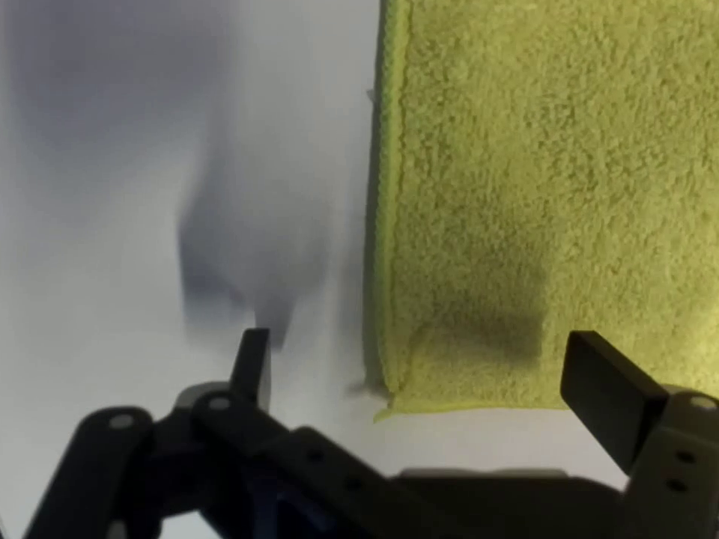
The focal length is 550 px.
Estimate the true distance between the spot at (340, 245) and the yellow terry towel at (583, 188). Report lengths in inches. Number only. 2.7
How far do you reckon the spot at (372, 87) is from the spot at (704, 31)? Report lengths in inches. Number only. 3.3
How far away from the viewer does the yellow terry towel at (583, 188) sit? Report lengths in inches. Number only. 6.2
